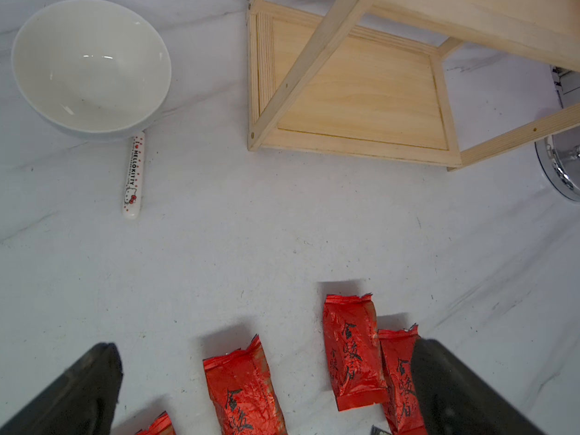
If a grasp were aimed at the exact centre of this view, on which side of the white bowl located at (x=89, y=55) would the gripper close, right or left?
right
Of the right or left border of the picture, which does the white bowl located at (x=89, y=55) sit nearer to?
left
